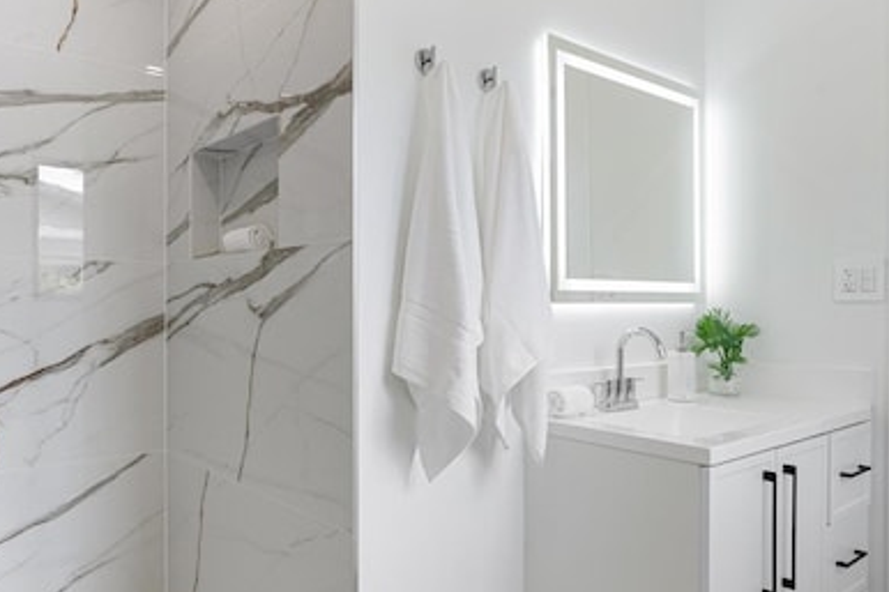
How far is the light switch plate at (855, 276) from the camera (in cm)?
204.3
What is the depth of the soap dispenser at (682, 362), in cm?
220.5
